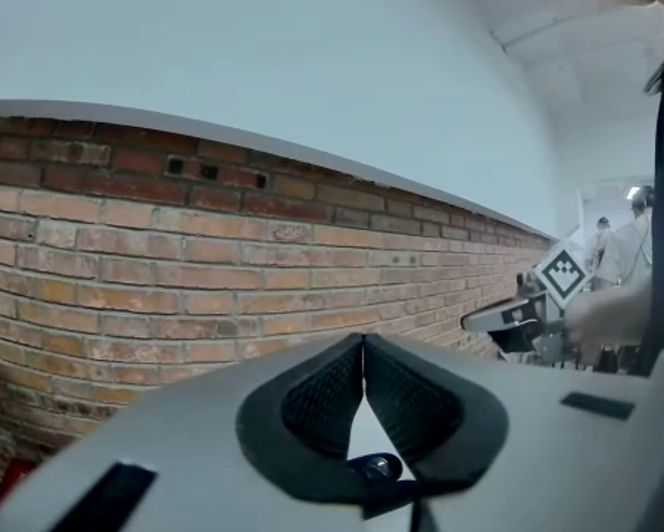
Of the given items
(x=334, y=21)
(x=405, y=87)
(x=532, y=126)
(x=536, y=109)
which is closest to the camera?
(x=334, y=21)

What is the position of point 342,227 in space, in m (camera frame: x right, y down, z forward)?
(0.028, -0.107, 0.616)

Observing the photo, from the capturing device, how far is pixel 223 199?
0.464m

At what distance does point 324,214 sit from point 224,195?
257mm

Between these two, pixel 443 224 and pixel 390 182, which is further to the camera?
pixel 443 224

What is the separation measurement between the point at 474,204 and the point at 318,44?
0.744 metres

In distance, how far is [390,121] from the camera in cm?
48.0

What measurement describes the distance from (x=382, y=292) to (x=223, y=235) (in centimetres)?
49.5

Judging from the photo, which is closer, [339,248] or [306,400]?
[306,400]

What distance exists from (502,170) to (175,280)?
1.329m

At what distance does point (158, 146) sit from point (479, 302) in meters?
1.430

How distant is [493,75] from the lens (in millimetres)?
797

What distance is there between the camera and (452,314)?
36.83 inches

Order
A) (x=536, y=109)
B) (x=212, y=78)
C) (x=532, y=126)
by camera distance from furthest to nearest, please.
(x=536, y=109), (x=532, y=126), (x=212, y=78)

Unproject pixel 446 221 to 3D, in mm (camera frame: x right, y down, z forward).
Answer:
(482, -176, 844)

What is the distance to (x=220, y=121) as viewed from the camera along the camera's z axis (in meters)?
0.312

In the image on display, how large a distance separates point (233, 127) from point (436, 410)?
439 millimetres

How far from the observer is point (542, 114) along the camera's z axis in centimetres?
145.1

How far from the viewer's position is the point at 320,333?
0.623 meters

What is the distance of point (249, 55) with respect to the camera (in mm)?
302

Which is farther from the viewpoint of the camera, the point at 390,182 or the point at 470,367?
the point at 390,182

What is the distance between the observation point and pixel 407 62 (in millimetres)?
483

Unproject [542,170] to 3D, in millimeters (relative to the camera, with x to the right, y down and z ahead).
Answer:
(1773, -739, 1278)
